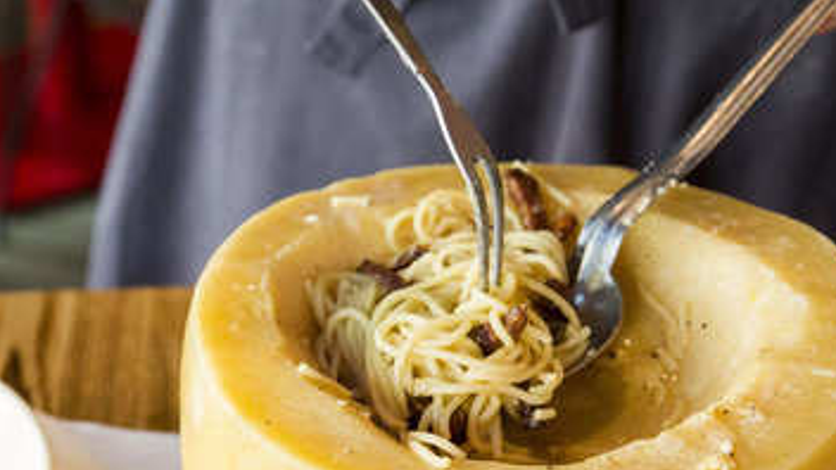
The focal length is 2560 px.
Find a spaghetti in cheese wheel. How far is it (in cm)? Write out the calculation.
Location: (457, 324)
Edge pixels: (376, 416), (566, 200)
Size in pixels = √((566 − 376)² + (416 − 200)²) = 288 px
True size ≈ 11.7 cm
Depth = focal length × true size / size in pixels = 2560 × 11.7 / 288 = 104.0 cm
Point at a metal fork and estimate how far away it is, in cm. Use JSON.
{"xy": [407, 51], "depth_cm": 102.0}
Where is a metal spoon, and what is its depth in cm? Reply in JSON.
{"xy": [685, 162], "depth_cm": 104.0}
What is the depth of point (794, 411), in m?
0.95
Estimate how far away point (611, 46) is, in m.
1.35
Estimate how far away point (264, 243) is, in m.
1.06
